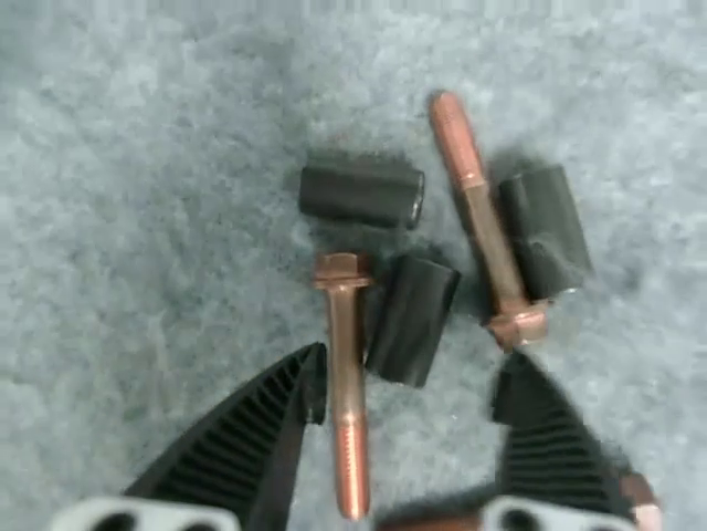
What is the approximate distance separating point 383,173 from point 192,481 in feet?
0.292

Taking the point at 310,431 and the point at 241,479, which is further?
the point at 310,431

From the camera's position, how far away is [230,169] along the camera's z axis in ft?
0.513

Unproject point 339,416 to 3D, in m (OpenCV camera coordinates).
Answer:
(-0.007, 0.042, 0.138)

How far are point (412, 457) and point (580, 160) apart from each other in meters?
0.097

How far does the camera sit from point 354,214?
137 millimetres

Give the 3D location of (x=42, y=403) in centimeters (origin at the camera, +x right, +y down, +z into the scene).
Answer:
(-10.2, 4.3, 15.7)

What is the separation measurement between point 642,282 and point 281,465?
0.107 metres

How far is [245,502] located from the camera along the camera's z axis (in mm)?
80

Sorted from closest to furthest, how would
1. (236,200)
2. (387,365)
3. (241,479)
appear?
(241,479)
(387,365)
(236,200)

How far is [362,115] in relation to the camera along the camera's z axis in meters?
0.153

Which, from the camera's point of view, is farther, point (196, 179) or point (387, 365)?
point (196, 179)

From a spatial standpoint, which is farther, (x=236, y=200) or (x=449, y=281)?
(x=236, y=200)

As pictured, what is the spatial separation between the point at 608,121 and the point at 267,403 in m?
0.120

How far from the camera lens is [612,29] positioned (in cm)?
14.6

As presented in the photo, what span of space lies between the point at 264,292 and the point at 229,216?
0.087 ft

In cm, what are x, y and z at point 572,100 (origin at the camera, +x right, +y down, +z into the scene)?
(6.0, -4.8, 14.5)

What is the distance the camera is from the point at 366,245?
14.9 cm

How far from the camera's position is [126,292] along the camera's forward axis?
0.157m

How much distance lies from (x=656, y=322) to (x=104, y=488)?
0.168 m

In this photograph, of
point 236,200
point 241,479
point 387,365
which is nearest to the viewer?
point 241,479

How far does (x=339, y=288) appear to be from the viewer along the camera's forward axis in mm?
137

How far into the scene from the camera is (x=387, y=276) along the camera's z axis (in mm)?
147
